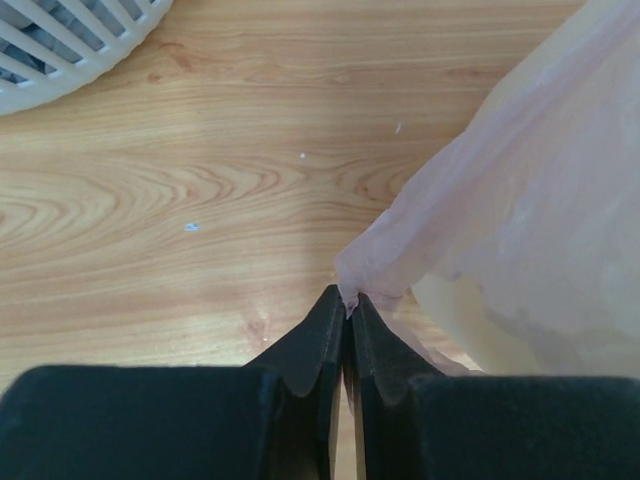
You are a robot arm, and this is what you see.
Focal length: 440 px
<question>Which side of the basket at <6, 52> do I nudge, left or right, so it ends up farther from the middle of the image?</question>
<answer>Right</answer>
<question>The basket at <6, 52> should sit in the middle of the final image. Trimming is not allowed, only adding canvas: which side, left or right?</question>
<answer>Left</answer>
<question>Of the left or right border of the picture, which does the trash bag at <570, 234> sit away from?</question>
<answer>Left</answer>
